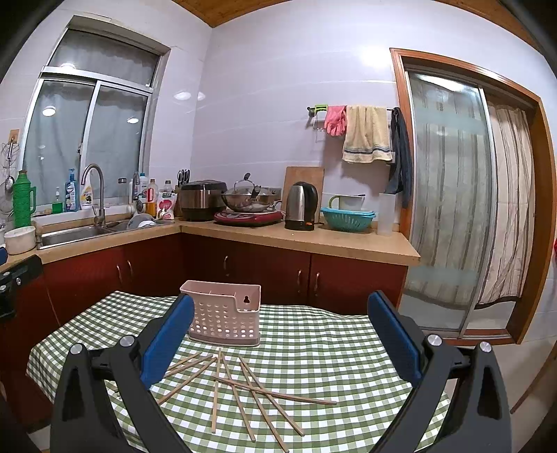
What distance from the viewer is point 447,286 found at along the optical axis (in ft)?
3.98

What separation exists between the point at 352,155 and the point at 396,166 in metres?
0.27

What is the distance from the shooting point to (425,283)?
1295mm

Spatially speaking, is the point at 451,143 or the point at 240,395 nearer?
the point at 240,395

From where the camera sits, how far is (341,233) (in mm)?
999

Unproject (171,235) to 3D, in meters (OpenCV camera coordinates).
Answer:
(-0.569, -0.002, 1.023)

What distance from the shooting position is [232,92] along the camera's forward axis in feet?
4.75

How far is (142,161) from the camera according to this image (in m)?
1.37

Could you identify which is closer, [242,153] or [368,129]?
[368,129]

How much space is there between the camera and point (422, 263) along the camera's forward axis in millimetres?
1293

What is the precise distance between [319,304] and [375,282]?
24.0 centimetres

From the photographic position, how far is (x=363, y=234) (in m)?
0.98

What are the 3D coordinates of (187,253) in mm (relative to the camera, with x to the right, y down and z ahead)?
(-501, 92, 1088)

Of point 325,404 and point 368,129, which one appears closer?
point 325,404

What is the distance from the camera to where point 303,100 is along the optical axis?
4.051ft

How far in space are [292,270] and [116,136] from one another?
1.63 m

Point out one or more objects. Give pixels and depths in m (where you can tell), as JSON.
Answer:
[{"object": "cloth", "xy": [331, 348], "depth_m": 0.466}, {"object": "holder", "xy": [223, 315], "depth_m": 0.448}, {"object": "sliding glass door", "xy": [463, 215]}]

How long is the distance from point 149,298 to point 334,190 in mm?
1132
